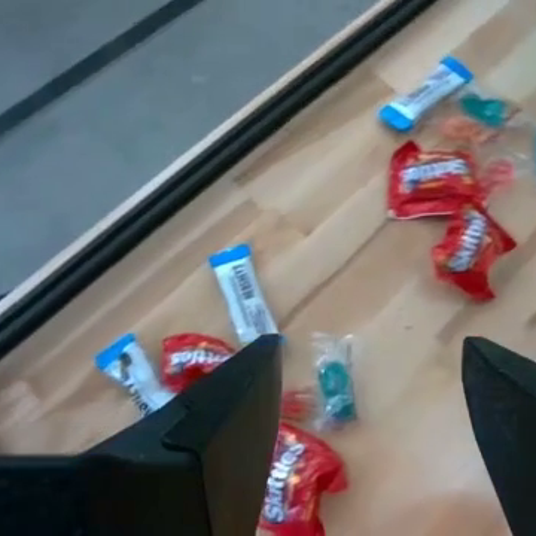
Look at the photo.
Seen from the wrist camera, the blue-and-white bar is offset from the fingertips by 82 mm left.
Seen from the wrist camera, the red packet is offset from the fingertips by 107 mm left.
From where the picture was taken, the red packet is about 345 mm away.
